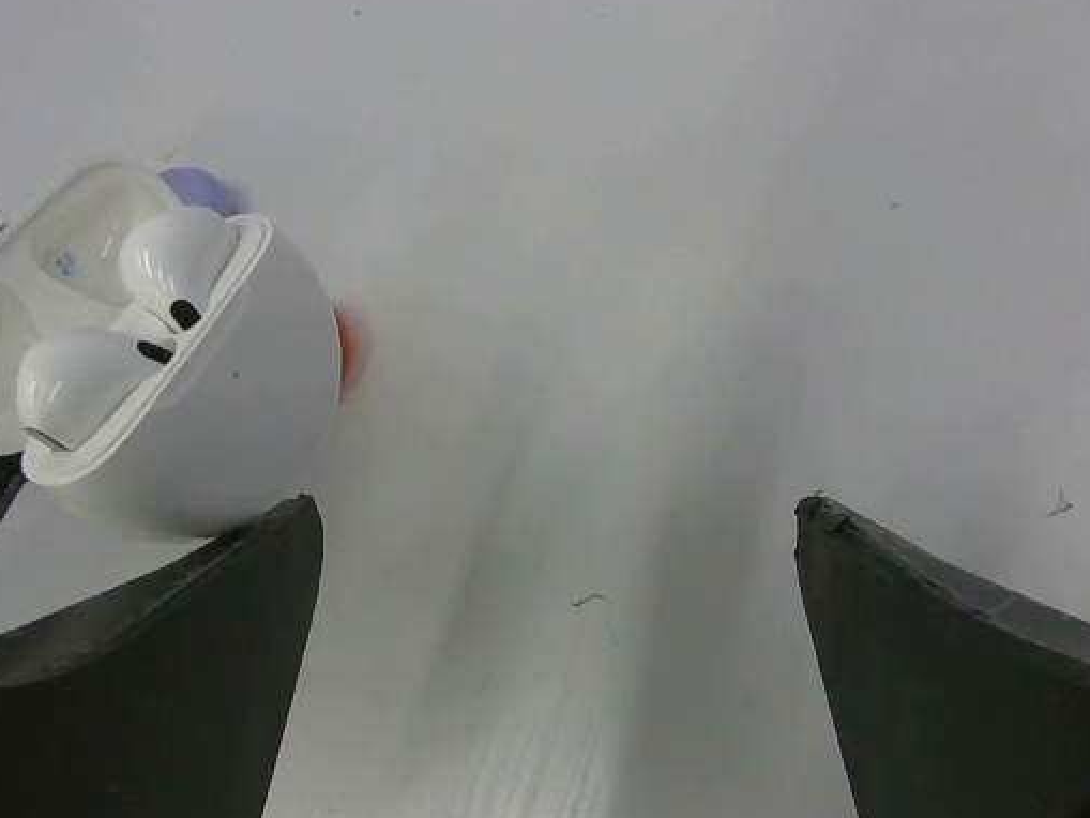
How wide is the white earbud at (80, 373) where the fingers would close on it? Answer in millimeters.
My estimate is 16 mm.

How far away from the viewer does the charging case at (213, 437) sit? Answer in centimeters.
Roughly 11.1 cm from the viewpoint.

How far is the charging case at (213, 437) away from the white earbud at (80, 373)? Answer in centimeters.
Looks like 1.7 cm.

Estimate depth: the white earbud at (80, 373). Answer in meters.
Looks like 0.103 m.

